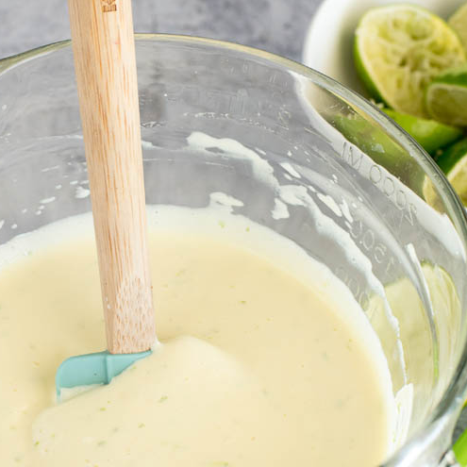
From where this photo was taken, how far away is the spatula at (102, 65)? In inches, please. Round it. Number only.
22
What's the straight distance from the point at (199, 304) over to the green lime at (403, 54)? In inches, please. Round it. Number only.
7
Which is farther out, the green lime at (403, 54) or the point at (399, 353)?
green lime at (403, 54)
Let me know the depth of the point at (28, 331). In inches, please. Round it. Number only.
26
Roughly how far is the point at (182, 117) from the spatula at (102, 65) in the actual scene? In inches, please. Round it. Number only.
5
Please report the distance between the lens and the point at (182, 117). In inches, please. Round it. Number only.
27
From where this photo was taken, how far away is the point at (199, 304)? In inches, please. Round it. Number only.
26
